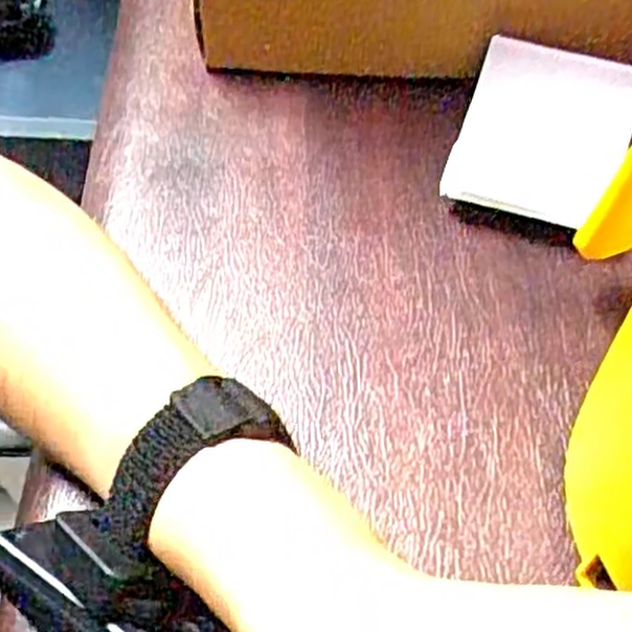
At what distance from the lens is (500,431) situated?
0.319 meters

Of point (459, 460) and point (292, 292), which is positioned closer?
point (459, 460)

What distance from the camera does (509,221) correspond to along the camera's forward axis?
374 mm

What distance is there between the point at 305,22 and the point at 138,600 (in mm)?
350

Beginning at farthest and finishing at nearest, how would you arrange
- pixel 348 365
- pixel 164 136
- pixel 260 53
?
pixel 260 53
pixel 164 136
pixel 348 365

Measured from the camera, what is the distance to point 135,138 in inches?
16.03

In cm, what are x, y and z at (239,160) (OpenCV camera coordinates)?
(-3.6, -7.3, 39.7)

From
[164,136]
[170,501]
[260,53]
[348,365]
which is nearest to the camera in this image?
[170,501]

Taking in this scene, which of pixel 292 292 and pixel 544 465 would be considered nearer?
pixel 544 465

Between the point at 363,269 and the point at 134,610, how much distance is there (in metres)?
0.181

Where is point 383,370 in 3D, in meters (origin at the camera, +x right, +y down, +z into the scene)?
(0.027, 0.022, 0.332)

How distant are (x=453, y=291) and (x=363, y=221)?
0.175 feet

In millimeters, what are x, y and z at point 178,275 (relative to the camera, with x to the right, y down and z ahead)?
(-59, -17, 357)

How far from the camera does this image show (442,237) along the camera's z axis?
1.234ft

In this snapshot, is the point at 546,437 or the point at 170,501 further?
the point at 546,437

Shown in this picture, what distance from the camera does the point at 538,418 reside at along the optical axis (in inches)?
12.70

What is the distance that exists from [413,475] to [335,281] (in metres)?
0.095

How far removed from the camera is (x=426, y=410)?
321 millimetres

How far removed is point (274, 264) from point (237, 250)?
18 mm

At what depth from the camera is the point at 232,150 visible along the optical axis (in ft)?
1.320

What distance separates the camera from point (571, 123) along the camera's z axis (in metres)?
0.373

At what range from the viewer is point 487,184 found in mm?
374

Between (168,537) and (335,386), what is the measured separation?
12.0 cm
